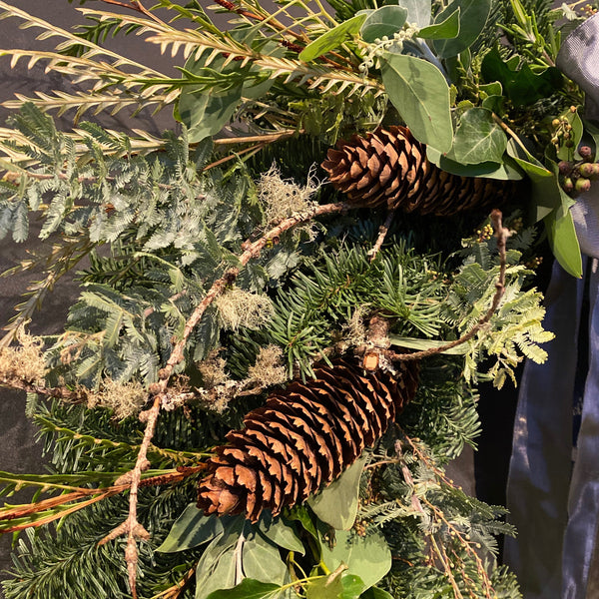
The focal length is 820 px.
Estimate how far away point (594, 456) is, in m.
0.594
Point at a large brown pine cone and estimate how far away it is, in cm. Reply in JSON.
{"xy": [303, 437], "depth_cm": 43.5}
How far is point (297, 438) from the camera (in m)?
0.429
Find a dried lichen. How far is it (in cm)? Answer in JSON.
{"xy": [284, 195], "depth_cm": 45.5}
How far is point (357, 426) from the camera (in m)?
0.445
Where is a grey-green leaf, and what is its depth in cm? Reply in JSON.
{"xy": [419, 98], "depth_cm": 41.1}
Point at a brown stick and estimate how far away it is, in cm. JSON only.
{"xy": [174, 361], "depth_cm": 37.8}
